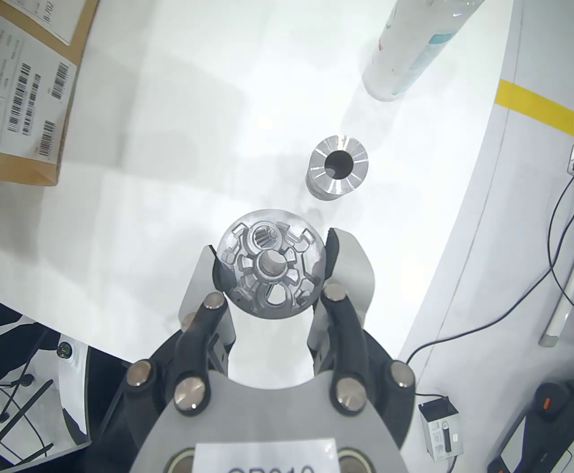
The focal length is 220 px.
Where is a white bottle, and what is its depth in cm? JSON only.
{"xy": [417, 45], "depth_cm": 11.0}
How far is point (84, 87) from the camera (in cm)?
19.4
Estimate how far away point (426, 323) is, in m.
0.821
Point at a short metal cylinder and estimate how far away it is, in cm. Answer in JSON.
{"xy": [338, 167], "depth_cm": 14.3}
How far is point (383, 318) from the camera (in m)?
0.190
